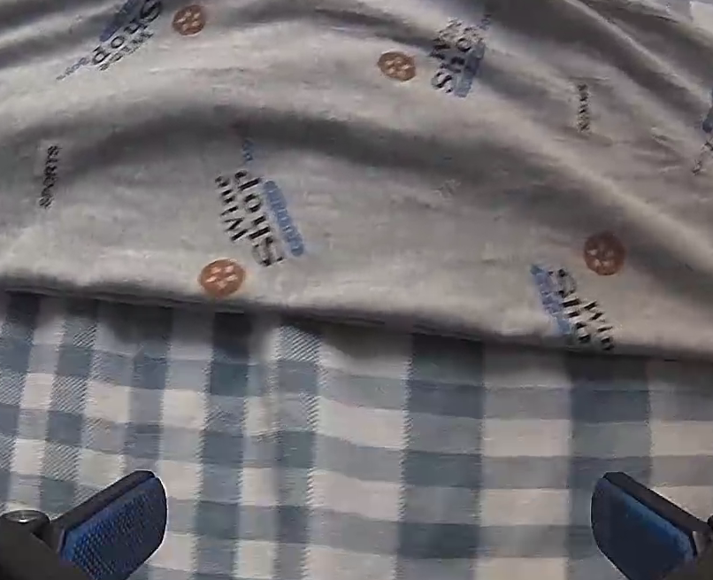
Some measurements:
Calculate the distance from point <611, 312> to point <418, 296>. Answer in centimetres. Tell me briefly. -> Roughly 7.7 cm in a straight line.
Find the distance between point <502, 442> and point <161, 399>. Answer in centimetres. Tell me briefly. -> About 12.4 cm, straight-line.
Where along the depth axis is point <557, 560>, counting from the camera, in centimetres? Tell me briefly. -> 21.2 cm, roughly.
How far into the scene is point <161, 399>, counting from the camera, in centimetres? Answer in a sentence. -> It's 23.0 cm away.
